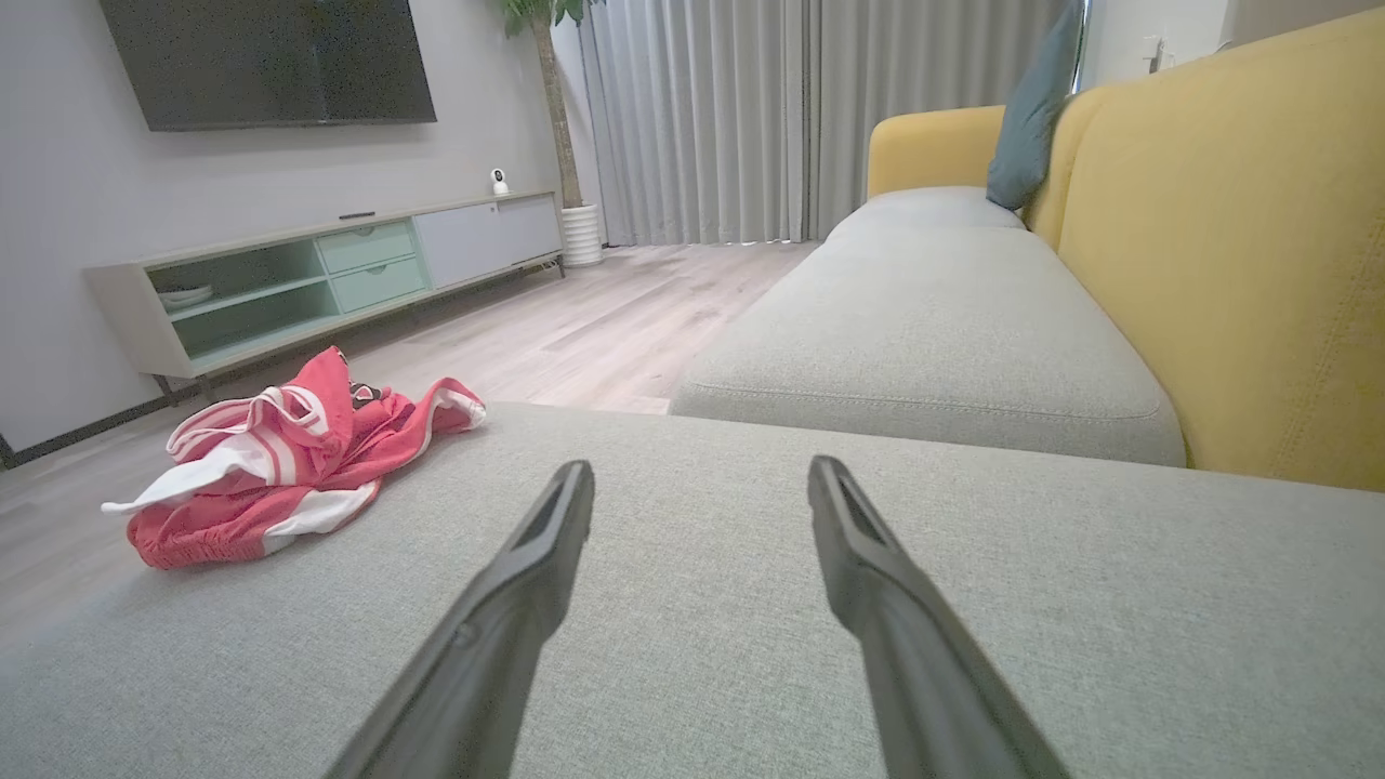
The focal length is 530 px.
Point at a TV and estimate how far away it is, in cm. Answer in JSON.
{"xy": [238, 63], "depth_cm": 185.5}
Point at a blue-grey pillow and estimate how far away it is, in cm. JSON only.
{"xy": [1017, 174], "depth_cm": 152.0}
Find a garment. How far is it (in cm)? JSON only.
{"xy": [286, 452], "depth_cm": 38.9}
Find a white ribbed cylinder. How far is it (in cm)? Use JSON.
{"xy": [579, 218], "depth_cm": 337.0}
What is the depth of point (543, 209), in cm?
301.8
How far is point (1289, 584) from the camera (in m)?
0.242
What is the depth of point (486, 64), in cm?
295.8
